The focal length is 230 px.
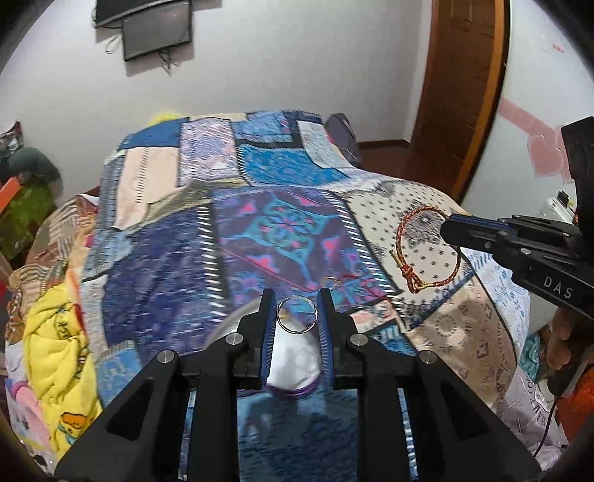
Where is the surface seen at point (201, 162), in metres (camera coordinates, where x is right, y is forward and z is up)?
(-0.265, 0.558, 0.209)

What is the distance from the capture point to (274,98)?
51.38 inches

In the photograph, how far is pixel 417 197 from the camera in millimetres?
365

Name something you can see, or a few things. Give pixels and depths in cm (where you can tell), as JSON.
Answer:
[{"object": "thin silver ring", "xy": [297, 315]}, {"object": "yellow blanket", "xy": [55, 333]}, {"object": "open jewelry box", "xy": [293, 359], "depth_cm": 17.0}, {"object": "wooden door", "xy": [463, 74]}, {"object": "bracelet", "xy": [426, 246]}]

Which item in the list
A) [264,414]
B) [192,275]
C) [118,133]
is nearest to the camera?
[264,414]

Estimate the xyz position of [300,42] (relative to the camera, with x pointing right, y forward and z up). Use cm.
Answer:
(1.8, 106.4, 126.3)

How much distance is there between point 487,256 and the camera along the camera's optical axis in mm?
247

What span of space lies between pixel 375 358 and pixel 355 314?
0.184m

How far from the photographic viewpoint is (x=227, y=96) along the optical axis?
1168mm

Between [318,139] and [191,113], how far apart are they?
36.84 inches

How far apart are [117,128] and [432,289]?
162.4 centimetres

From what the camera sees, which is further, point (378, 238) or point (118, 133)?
point (118, 133)

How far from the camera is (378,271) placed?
0.294 meters

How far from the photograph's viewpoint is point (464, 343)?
193mm

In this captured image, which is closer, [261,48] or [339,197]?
[339,197]

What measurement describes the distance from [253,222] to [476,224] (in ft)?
0.860

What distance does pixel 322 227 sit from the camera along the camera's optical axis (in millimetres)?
318

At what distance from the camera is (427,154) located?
1.808 metres
